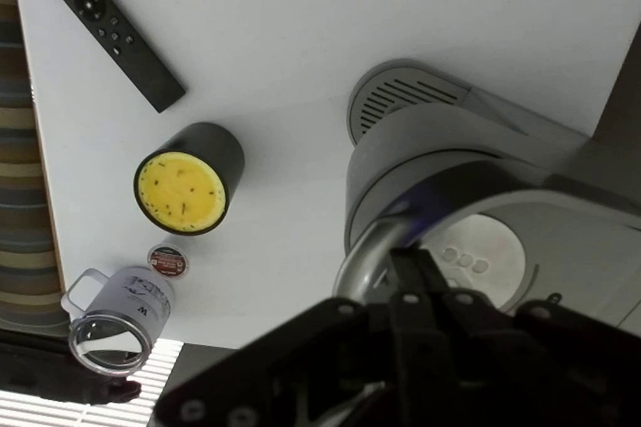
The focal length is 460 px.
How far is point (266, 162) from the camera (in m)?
0.52
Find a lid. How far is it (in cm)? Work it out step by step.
Position in the image: (108, 344)
Opposite edges: (71, 328), (145, 360)
Apparent size = √((145 - 71)² + (360 - 328)²) = 81 px
Physical size ≈ 8.8 cm
Distance from the camera = focal length · physical size / apparent size = 460 · 8.8 / 81 = 50.0 cm
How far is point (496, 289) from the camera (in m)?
0.22
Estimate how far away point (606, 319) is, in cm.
23.6
